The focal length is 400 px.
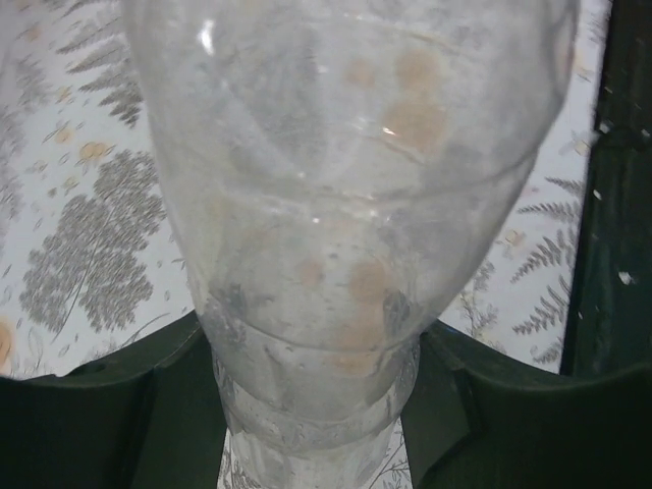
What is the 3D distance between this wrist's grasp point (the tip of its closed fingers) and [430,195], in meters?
0.129

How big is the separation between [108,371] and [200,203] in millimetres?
193

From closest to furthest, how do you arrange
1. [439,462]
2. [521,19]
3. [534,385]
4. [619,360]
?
[534,385]
[439,462]
[619,360]
[521,19]

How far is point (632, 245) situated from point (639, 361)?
2.67 inches

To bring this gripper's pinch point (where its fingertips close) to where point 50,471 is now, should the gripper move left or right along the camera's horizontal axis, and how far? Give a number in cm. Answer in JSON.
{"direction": "left", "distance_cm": 3.1}

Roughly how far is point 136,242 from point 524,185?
25.0 cm

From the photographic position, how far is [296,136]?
0.838 feet

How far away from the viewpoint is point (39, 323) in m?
0.257

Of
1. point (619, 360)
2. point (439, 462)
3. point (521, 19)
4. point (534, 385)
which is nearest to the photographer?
point (534, 385)

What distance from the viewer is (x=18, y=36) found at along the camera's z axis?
0.295 meters

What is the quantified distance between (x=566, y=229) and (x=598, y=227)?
0.021 m

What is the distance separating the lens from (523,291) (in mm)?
236

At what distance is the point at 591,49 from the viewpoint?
257mm

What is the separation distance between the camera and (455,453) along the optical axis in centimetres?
7.4

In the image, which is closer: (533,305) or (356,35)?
(533,305)

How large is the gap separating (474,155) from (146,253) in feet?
0.715

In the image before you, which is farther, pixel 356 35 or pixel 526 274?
pixel 356 35

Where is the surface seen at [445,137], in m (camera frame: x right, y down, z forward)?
(0.080, -0.070, 0.250)

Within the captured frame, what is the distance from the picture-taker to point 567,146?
9.77 inches

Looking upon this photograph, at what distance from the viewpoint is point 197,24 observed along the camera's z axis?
266 millimetres

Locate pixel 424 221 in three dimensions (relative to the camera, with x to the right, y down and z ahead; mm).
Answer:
(65, -16, 243)

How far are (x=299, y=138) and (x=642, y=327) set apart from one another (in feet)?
0.765

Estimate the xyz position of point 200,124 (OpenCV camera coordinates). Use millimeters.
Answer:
(-77, -80, 259)

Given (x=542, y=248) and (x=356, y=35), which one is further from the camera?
(x=356, y=35)

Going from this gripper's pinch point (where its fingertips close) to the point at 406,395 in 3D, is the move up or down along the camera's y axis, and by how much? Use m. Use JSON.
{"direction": "down", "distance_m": 0.025}

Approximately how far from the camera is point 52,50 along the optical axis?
0.954ft

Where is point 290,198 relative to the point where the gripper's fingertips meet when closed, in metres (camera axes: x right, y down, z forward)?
(-0.015, -0.049, 0.097)
